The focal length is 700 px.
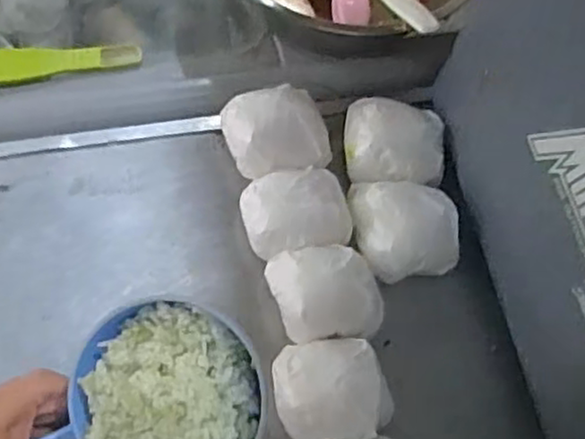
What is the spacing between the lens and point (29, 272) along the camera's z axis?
0.518 meters

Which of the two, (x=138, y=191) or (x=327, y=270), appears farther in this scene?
(x=138, y=191)

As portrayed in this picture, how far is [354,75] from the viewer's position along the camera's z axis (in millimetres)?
625

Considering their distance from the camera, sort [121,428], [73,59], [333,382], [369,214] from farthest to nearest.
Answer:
[73,59] → [369,214] → [333,382] → [121,428]

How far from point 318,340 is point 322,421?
2.34 inches

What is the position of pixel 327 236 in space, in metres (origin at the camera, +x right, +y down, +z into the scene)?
(0.026, 0.012, 0.522)

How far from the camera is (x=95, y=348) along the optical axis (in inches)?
13.26

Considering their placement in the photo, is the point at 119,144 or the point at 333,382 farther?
the point at 119,144

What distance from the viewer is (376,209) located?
0.528 meters

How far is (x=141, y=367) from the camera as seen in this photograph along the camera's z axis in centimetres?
32.7

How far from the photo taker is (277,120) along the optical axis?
535 millimetres

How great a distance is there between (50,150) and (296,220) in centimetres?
21.0

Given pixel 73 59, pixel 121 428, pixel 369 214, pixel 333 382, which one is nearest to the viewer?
pixel 121 428

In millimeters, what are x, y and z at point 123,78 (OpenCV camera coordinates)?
(-147, -123, 602)

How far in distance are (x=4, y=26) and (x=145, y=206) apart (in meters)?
0.296

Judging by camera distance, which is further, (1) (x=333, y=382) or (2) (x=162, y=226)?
(2) (x=162, y=226)

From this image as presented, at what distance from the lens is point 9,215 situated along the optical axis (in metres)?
0.530

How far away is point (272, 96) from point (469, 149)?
16.0cm

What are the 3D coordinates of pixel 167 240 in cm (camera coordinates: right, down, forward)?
(-9.9, 1.7, 54.6)

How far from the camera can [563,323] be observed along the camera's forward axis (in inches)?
20.22

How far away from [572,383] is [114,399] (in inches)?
13.53

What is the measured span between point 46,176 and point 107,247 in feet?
0.255

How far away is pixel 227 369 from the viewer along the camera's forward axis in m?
0.328
